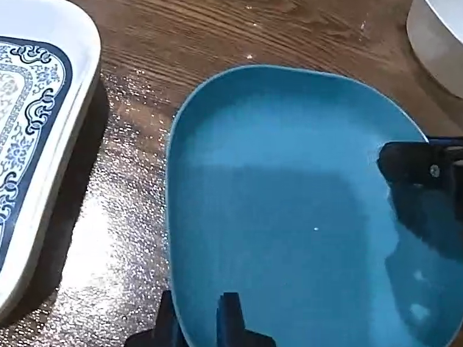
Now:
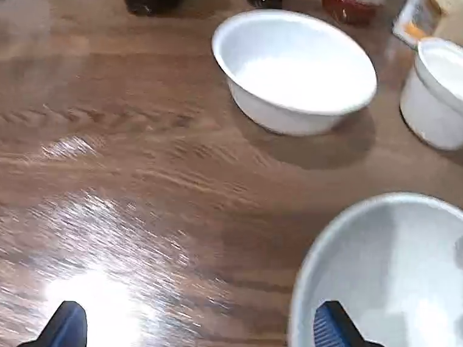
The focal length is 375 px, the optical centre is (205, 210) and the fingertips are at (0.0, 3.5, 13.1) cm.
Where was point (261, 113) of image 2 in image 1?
[440, 58]
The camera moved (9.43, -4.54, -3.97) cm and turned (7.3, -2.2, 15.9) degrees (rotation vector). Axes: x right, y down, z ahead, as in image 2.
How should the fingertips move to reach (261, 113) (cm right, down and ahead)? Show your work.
Match in image 1: (440, 58)
Lens distortion: too large to triangulate
Depth ≈ 23.7 cm
Right of the camera ≈ 3.6 cm
Down from the camera ≈ -6.3 cm
From the fingertips = (right, down, depth) − fingertips = (3.6, -6.3, 23.7) − (0.0, 3.5, 13.1) = (3.6, -9.8, 10.6) cm
If I closed now, would that point be between the fingertips? no
